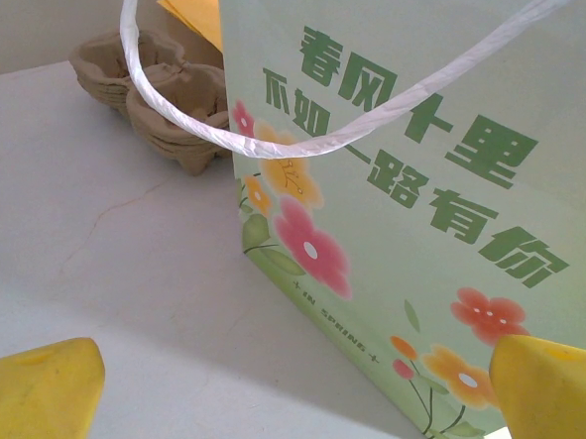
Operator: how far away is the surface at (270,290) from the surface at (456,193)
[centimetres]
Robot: 21.3 centimetres
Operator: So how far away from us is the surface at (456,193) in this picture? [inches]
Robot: 5.0 inches
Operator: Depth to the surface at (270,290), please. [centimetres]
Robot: 31.6 centimetres
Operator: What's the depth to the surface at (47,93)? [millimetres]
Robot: 466 millimetres
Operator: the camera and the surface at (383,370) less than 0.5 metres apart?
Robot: Yes
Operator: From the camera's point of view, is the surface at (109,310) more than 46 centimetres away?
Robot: No
